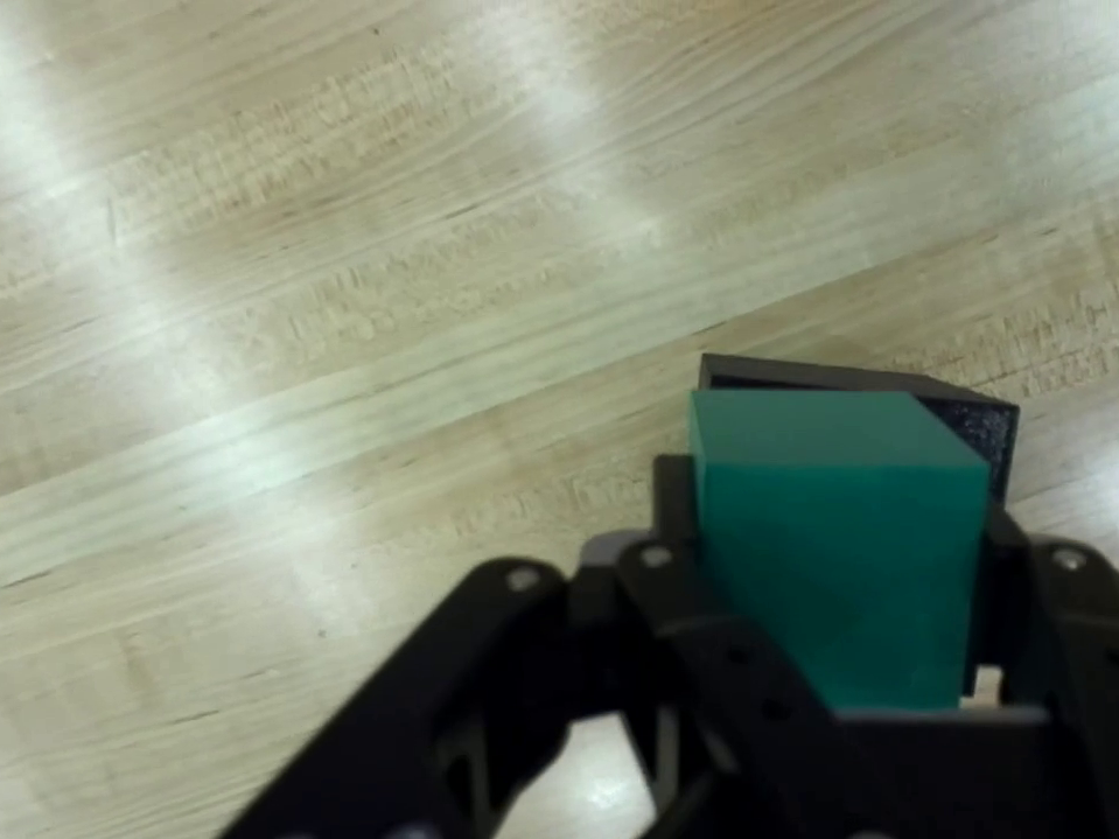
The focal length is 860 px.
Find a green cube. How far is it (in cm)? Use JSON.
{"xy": [844, 582], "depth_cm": 13.8}
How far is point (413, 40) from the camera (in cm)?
24.0
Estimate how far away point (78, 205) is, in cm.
25.2
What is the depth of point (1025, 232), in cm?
24.1
